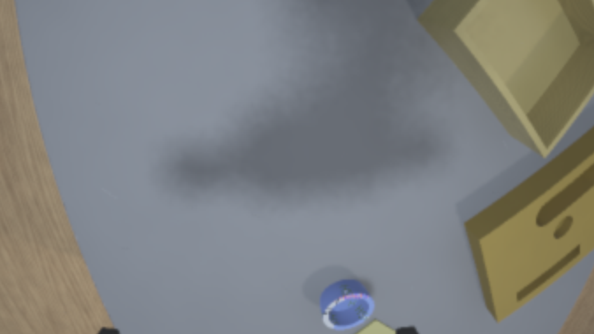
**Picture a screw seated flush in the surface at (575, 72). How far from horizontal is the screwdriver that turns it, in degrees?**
0°

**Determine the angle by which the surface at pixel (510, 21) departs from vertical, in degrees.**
90°

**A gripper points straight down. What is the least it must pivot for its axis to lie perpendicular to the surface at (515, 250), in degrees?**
0°

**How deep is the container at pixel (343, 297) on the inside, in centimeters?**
1.6 cm

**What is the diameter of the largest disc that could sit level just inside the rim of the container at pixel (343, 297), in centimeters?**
3.2 cm

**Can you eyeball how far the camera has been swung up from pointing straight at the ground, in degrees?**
30°

